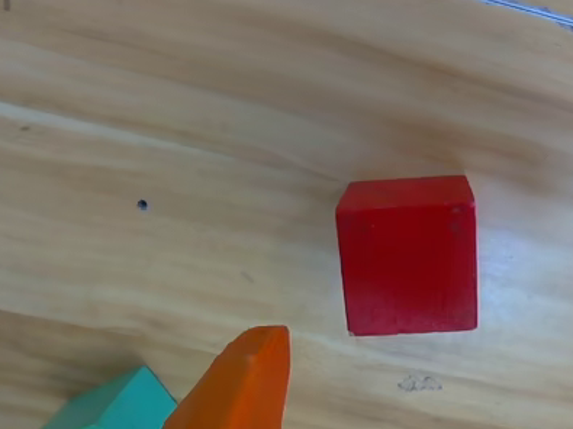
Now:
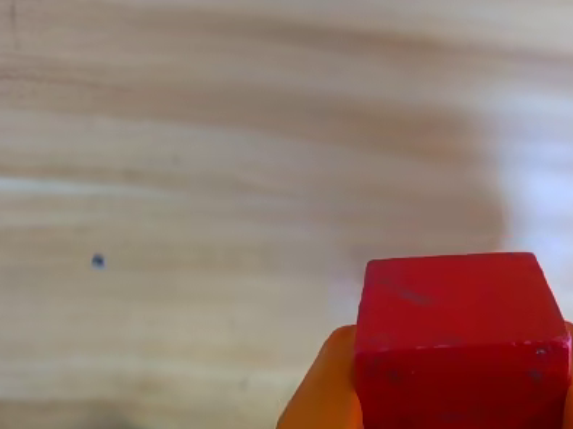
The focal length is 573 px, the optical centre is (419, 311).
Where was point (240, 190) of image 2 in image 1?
[277, 164]
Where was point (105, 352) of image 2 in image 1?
[129, 287]
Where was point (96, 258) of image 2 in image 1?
[141, 202]
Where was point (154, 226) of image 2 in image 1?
[198, 183]
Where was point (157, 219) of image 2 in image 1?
[202, 177]
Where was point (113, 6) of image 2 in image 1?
out of view
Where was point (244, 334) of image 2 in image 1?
[255, 289]
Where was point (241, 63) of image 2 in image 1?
[300, 60]
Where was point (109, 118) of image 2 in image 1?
[181, 86]
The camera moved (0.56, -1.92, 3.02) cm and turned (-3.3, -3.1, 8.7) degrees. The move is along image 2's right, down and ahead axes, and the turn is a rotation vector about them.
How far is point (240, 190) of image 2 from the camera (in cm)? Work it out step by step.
Same point in image 1: (277, 164)
Lens distortion: small
Without the rotation = (277, 164) rotated by (3.3, 3.1, -8.7) degrees = (284, 152)
Parallax in x = 284 − 240 = 44 px
Pixels from centre = 284 − 419 = -135 px
Depth = (focal length × move right − pixels from centre × move ahead) / parallax = (573 × 0.56 − (-135) × 3.02) / 44 = (320.88 − (-407.7)) / 44 = 728.58 / 44 = 16.6 cm
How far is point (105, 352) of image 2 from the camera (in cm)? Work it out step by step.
Same point in image 1: (129, 287)
Lens distortion: small
Without the rotation = (129, 287) rotated by (3.3, 3.1, -8.7) degrees = (164, 296)
Parallax in x = 164 − 105 = 59 px
Pixels from centre = 164 − 419 = -255 px
Depth = (focal length × move right − pixels from centre × move ahead) / parallax = (573 × 0.56 − (-255) × 3.02) / 59 = (320.88 − (-770.1)) / 59 = 1090.98 / 59 = 18.5 cm
